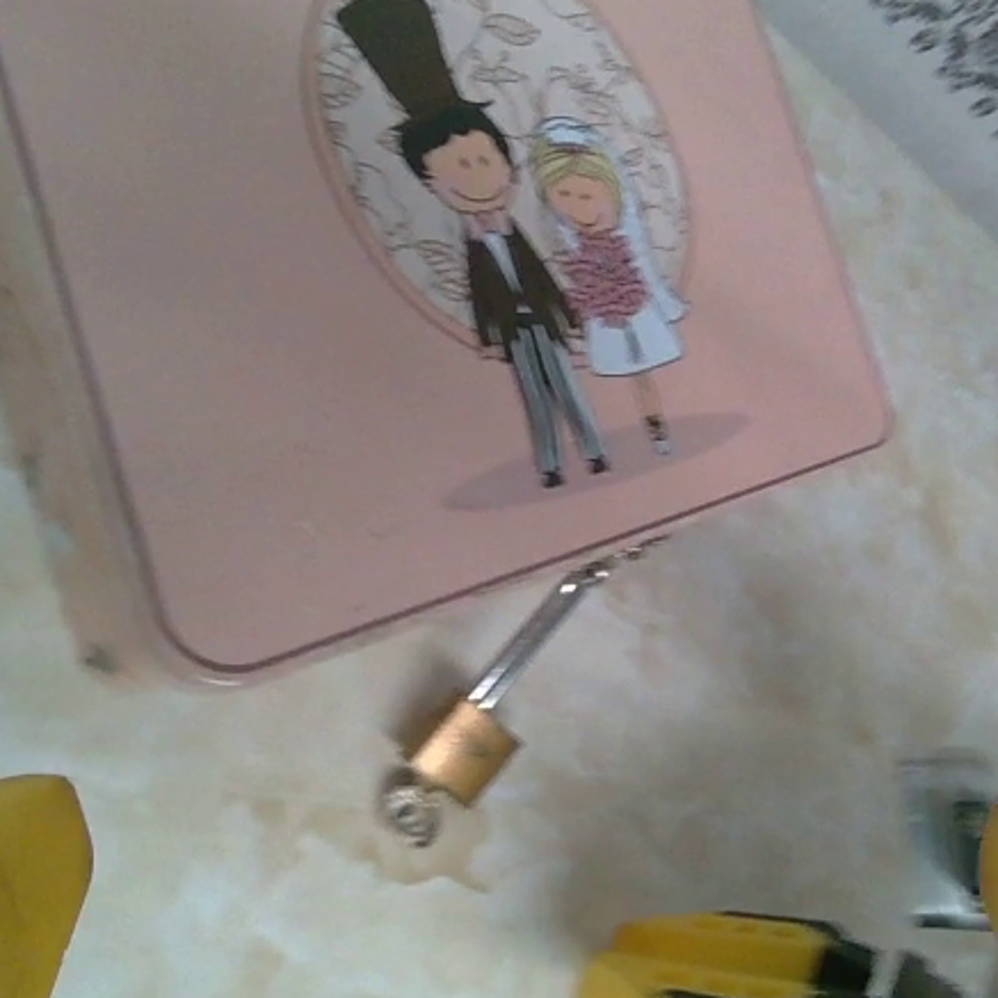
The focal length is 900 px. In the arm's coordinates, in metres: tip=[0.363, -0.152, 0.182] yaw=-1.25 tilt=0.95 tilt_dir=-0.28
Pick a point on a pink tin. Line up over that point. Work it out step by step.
Pink tin: at (270, 286)
Going straight down, the gripper lands at: (109, 785)
Gap right in the image ≈ -0.004 m
Gap up in the image ≈ 0.097 m
Image right, in the arm's axes = (cos(yaw), sin(yaw)) = (cos(-1.25), sin(-1.25)) = (0.315, -0.949)
Image up, in the arm's axes = (-sin(yaw), cos(yaw)) = (0.949, 0.315)
Move = gap right × image right + gap up × image up = -0.004 × (0.315, -0.949) + 0.097 × (0.949, 0.315) = (0.091, 0.034) m
Target = tip + move = (0.363, -0.152) + (0.091, 0.034) = (0.454, -0.118) m
Length of the move = √(0.091² + 0.034²) = 0.097 m
Lined up before the move (within 0.02 m)? 0.097 ≥ 0.02, so no
